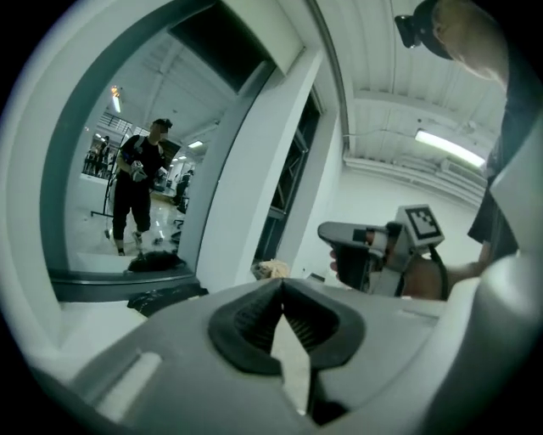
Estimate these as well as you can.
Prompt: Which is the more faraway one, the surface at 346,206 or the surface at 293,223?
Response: the surface at 346,206

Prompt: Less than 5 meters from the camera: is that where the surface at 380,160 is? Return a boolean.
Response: true

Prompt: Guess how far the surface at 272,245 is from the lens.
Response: 1.36 meters

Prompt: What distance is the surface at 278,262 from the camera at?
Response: 1.22 meters

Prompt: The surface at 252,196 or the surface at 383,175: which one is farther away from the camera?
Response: the surface at 383,175

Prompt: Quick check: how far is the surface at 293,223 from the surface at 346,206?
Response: 1.71 meters

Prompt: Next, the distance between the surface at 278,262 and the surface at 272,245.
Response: 0.21 meters

